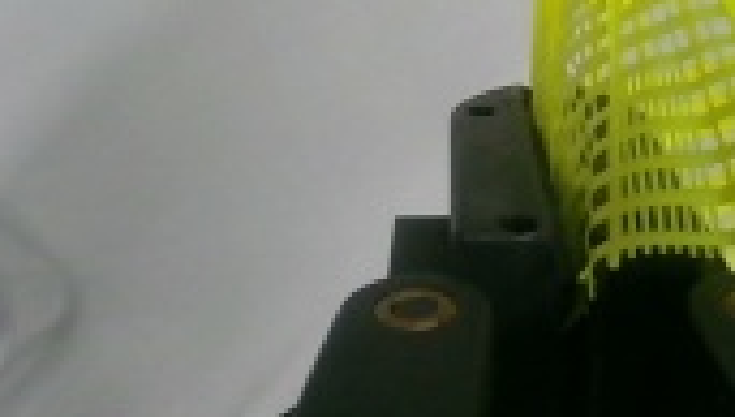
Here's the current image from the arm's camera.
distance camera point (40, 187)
7.7 inches.
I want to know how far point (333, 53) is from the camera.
Close to 8.2 inches.
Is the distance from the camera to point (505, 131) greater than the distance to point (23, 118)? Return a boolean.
False
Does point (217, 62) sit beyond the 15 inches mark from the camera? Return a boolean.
False
